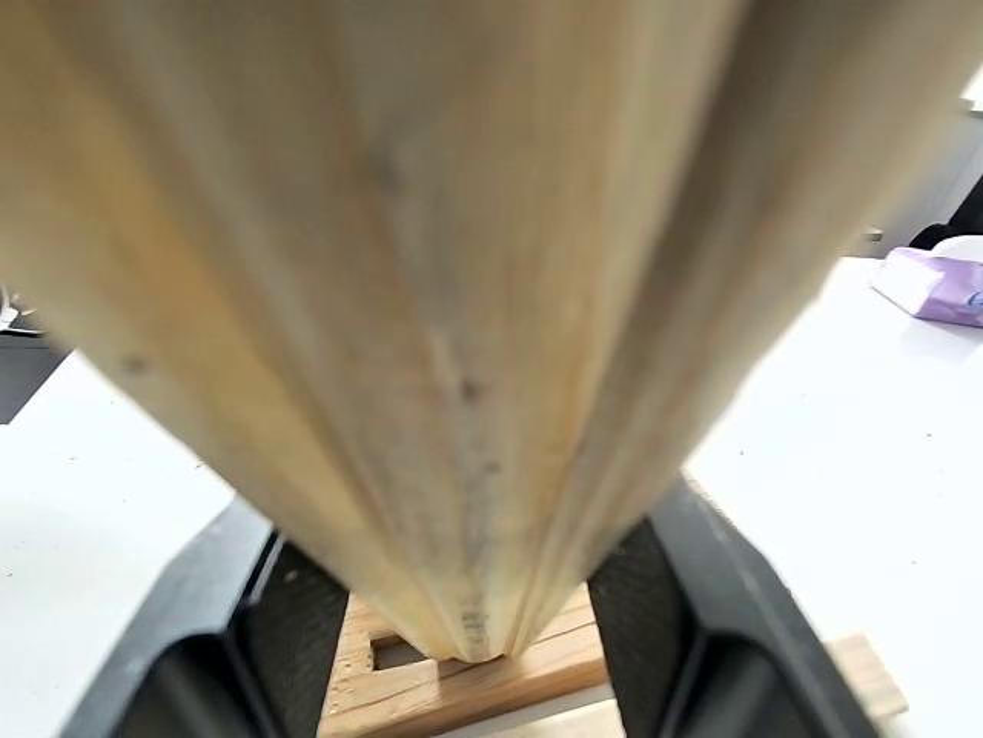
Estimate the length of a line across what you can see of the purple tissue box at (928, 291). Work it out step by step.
Physical span: about 7.7 cm
Edge pixels: (924, 317), (936, 255)
Apparent span = sqrt((936 - 924)^2 + (317 - 255)^2) = 63 px
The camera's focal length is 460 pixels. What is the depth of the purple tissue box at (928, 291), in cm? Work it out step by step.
Distance = focal length * physical span / apparent span = 460 * 7.7 / 63 = 56.2 cm
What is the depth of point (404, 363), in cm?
4.3
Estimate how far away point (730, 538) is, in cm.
6.2
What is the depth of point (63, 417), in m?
0.303
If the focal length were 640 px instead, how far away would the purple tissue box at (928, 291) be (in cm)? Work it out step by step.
Distance = focal length * physical span / apparent span = 640 * 7.7 / 63 = 78.2 cm
